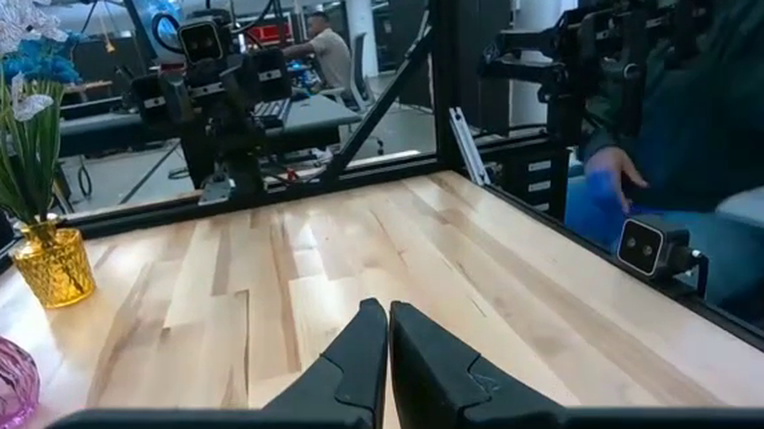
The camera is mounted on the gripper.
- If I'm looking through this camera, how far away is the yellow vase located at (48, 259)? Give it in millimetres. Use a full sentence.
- Along the camera's viewing axis, the yellow vase located at (48, 259) is 482 mm out.
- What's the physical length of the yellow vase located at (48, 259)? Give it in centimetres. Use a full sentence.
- The length of the yellow vase located at (48, 259) is about 9.9 cm.
